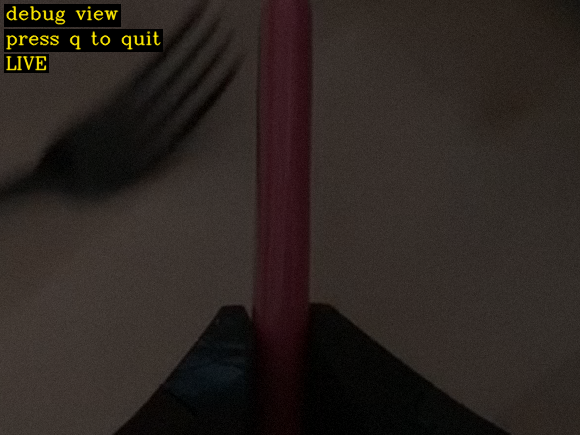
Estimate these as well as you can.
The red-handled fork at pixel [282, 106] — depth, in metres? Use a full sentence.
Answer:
The distance from the camera to the red-handled fork at pixel [282, 106] is 0.103 meters.
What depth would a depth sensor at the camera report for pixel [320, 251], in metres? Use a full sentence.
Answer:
The range from the camera to pixel [320, 251] is 0.165 meters.
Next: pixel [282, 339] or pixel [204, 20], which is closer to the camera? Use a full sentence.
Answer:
Of pixel [282, 339] and pixel [204, 20], the shallower in depth is pixel [282, 339].
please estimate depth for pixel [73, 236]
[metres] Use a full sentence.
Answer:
In camera coordinates, pixel [73, 236] has a depth of 0.173 meters.
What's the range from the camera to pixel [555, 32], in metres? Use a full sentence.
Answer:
The distance between the lens and pixel [555, 32] is 0.172 meters.
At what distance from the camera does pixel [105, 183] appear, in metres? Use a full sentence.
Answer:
The z-distance from the camera to pixel [105, 183] is 0.174 meters.
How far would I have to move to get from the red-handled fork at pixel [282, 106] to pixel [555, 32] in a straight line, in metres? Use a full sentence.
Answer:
Taking depth into account, the red-handled fork at pixel [282, 106] and pixel [555, 32] are 0.101 meters apart.
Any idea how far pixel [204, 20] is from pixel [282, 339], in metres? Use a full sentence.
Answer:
Going straight from pixel [204, 20] to pixel [282, 339] covers 0.120 meters.
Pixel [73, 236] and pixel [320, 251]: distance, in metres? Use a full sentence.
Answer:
The distance from pixel [73, 236] to pixel [320, 251] is 0.069 meters.
